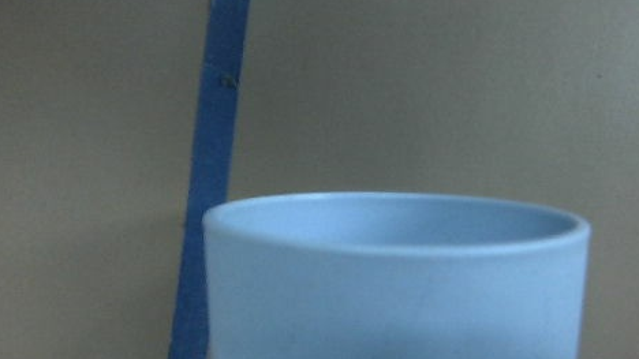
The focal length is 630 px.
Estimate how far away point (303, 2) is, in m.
0.168
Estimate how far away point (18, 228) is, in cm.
15.8
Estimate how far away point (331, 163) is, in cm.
17.1
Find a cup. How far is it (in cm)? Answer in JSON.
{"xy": [393, 331], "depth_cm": 13.0}
